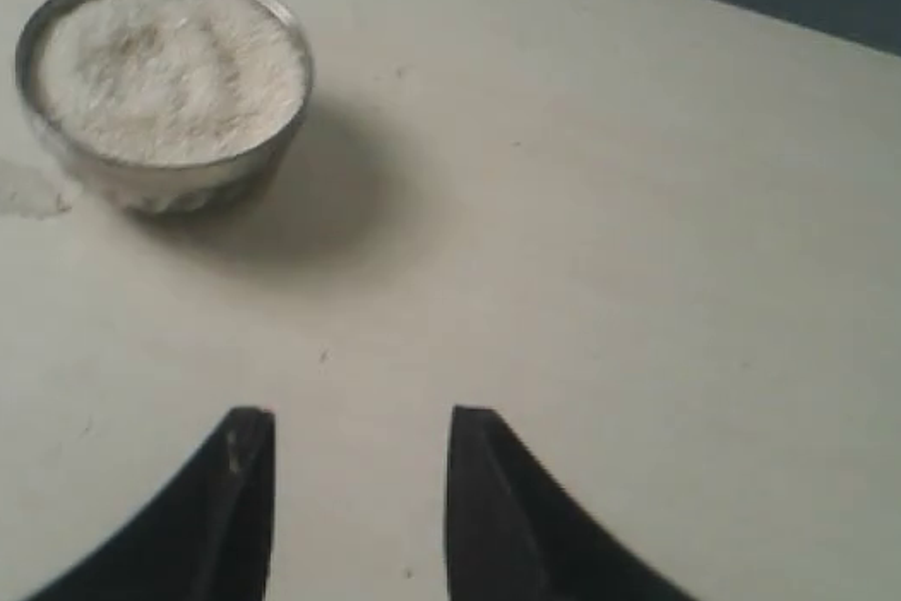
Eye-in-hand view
[request] Say whether the bowl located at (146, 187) is less than 100 millimeters from the pincer tips.
[reply] No
